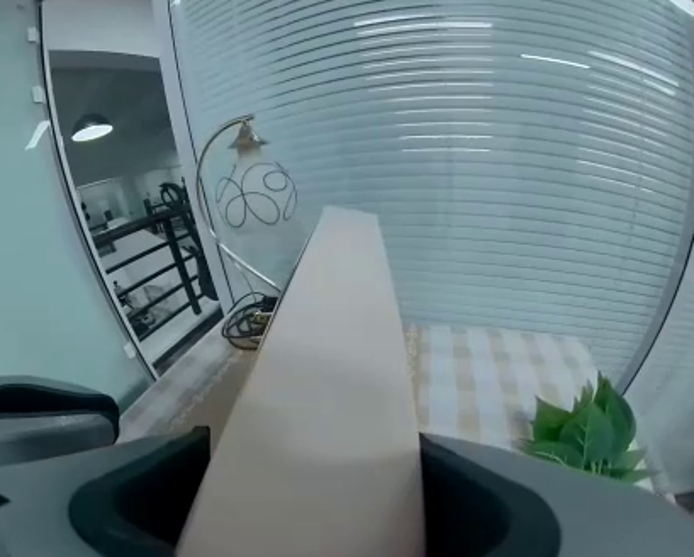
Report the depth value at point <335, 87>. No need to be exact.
0.43 m
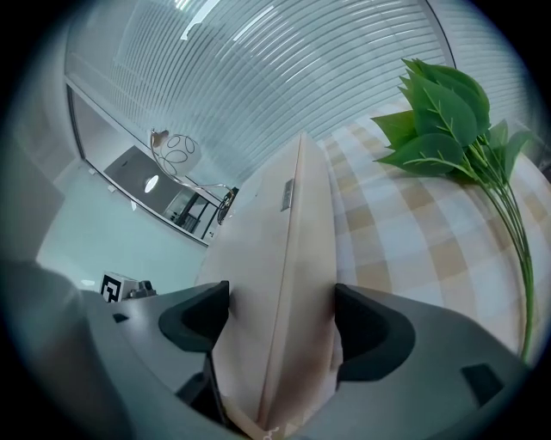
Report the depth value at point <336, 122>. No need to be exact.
0.31 m
